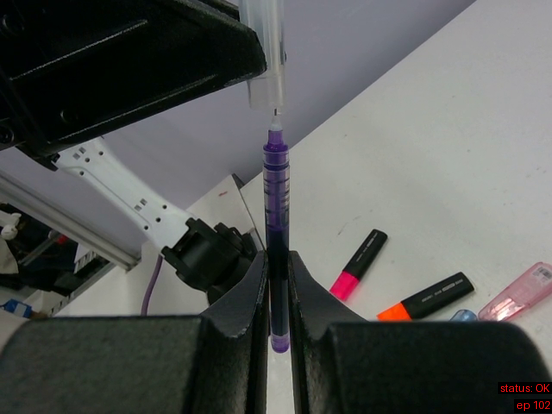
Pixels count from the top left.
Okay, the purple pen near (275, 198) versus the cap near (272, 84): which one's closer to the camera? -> cap
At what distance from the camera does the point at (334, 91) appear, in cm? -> 70.9
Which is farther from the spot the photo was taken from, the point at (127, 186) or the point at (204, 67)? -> point at (127, 186)
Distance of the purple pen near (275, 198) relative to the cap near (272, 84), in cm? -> 4.0
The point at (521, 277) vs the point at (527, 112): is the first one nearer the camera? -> Yep
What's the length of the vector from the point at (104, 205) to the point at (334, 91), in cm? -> 52.8
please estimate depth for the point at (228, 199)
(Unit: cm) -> 69.8
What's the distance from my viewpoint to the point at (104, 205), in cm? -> 68.6
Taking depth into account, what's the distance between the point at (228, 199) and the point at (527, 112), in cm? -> 51.5
